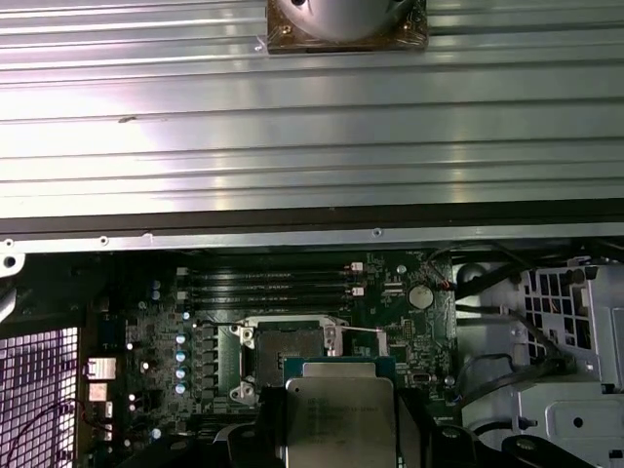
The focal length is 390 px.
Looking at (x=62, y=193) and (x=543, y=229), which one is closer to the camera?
(x=543, y=229)

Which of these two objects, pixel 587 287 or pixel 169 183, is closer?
pixel 587 287

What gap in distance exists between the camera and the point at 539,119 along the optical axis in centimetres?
37.2

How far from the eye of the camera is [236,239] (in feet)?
0.629

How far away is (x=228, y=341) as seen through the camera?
1.089 feet

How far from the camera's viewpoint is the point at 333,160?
0.376 m

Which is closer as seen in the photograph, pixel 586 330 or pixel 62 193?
pixel 586 330

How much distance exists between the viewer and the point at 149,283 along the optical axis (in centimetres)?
33.9

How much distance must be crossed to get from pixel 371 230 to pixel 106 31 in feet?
1.278

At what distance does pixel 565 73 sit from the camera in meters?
0.376

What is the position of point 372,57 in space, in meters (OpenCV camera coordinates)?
(0.061, -0.183, 0.385)

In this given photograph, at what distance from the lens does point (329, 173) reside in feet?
1.228

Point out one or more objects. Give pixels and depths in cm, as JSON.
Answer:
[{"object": "cpu", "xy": [342, 424], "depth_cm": 14.3}]

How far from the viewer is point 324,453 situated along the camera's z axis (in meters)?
0.141

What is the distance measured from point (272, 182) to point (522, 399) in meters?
0.268

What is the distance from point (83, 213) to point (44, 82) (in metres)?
0.148

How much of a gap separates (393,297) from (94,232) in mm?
234

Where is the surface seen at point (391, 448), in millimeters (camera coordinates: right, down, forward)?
(29, 77, 141)
